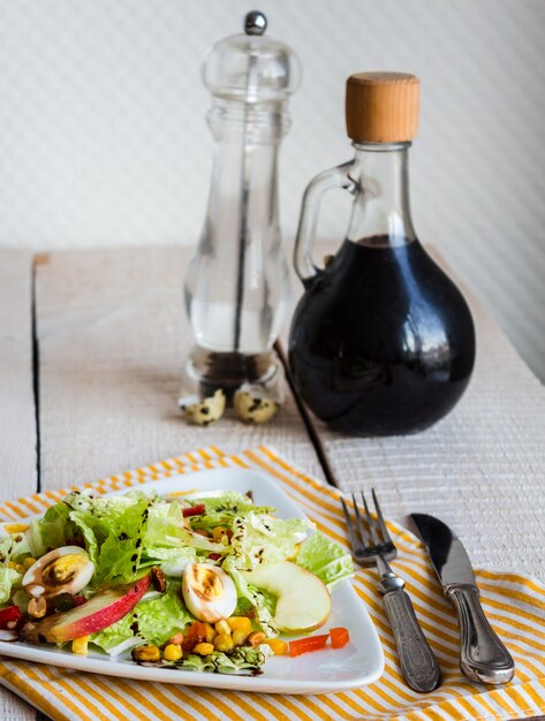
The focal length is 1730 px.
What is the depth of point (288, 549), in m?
0.77
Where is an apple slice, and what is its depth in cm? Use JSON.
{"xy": [88, 614], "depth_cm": 70.8}
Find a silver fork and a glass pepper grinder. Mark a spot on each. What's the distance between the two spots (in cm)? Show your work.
Silver fork: pixel (394, 596), depth ≈ 78.4 cm
Glass pepper grinder: pixel (241, 232), depth ≈ 97.1 cm
Offset across the image ≈ 19.3 cm
Depth offset = 97.1 − 78.4 = 18.7 cm
Straight-line distance = √(offset across the image² + depth offset²) = √(19.3² + 18.7²) = 26.9 cm
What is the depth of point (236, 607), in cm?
73.8
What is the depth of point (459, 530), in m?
0.85
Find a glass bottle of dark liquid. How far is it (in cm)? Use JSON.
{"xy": [379, 287], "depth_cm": 91.4}
